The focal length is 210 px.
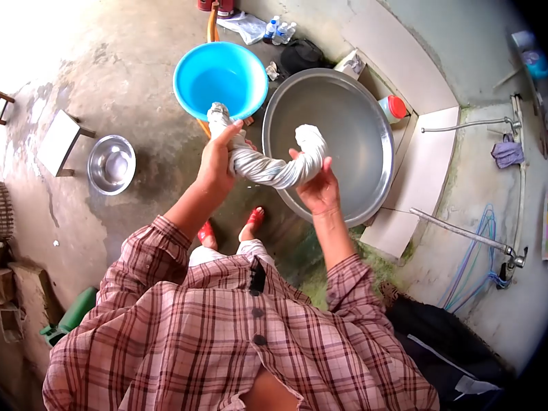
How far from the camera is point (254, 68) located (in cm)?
73.1

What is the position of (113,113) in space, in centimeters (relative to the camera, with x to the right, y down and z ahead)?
(-103.3, -59.0, 97.8)

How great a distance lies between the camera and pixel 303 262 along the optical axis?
4.560 ft

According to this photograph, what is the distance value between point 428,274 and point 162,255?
94.0cm

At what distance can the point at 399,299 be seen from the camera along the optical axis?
2.112 feet

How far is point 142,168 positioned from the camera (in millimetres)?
1081

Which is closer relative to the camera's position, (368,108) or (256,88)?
(256,88)

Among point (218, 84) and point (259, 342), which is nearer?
point (259, 342)

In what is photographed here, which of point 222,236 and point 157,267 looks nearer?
point 157,267

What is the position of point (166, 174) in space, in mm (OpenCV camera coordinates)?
(-651, -183, 1161)

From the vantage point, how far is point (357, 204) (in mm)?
916

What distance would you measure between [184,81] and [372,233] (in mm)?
1168

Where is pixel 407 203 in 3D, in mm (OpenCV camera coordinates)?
(716, 2, 965)

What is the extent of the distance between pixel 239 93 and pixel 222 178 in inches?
24.19

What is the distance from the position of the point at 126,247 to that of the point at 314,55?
1425 millimetres

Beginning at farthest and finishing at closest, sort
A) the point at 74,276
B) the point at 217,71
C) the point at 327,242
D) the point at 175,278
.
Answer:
the point at 74,276
the point at 217,71
the point at 327,242
the point at 175,278

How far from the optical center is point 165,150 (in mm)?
1104

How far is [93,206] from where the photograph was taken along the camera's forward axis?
3.244ft

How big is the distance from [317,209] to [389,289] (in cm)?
61.1

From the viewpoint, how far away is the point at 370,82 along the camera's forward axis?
1085 millimetres

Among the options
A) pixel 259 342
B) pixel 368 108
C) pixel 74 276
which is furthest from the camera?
pixel 74 276

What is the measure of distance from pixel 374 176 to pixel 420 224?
1.104 ft

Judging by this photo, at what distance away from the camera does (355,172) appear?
94.5 centimetres
